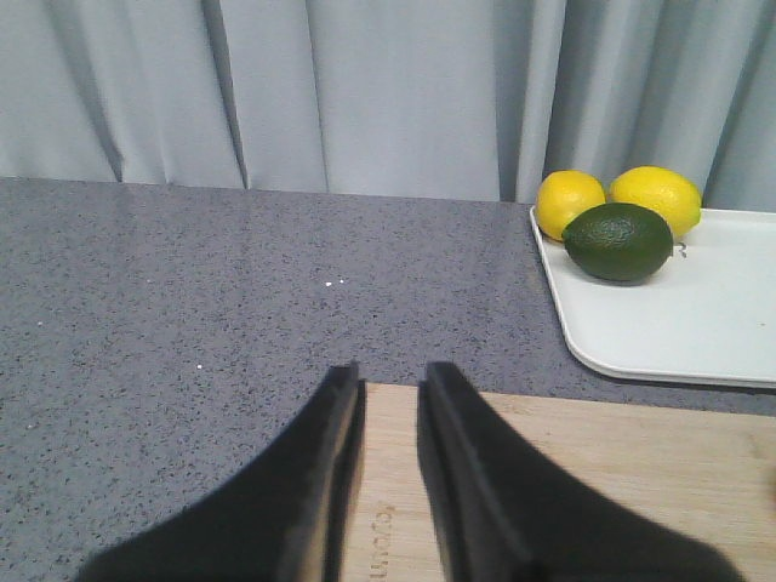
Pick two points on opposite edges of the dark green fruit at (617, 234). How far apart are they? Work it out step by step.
Real size ≈ 6.4 cm
Edges: (617, 203), (617, 280)
Apparent size = 280 − 203 = 77 px
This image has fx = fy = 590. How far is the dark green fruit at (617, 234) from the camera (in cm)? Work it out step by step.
Depth = focal length × real size / apparent size = 590 × 6.4 / 77 = 49.0 cm
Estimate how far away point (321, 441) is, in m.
0.086
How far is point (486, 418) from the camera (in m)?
0.093
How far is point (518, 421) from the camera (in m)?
0.352
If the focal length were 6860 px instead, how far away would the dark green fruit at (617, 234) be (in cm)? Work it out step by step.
Depth = focal length × real size / apparent size = 6860 × 6.4 / 77 = 570.2 cm
